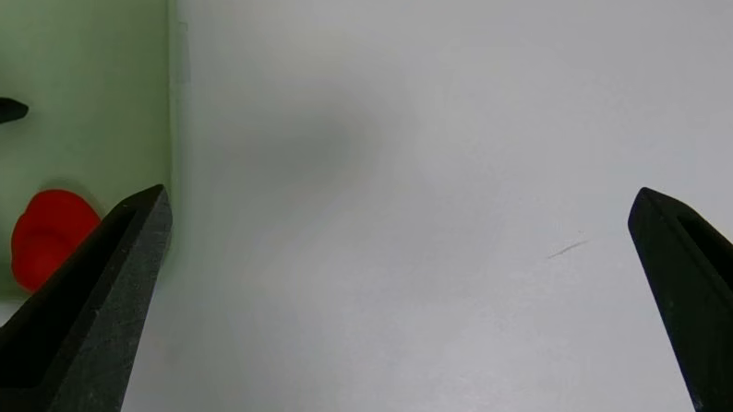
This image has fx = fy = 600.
What depth would a depth sensor at the camera report for pixel (603, 53) (centimetres)? No need to be exact. Leave out the unit.
32

How much distance separates the camera from pixel (397, 331) (centimetres)? No need to be exact. Leave out the unit.
31

Based on this photo, what's the distance between pixel (153, 113) and pixel (97, 1) (centimetres)? No need to be exact. Leave out the unit.
7

How far off is pixel (289, 353) from whoever took this picture (centimetres)? No need to be exact. Leave out the unit.
31

At what distance from the camera does pixel (97, 1) appear (centimetres)? No need to be exact. Leave out the unit.
31

Depth to pixel (490, 146), please. Measure in centimetres. No need to be exact. Leave out the unit.
32

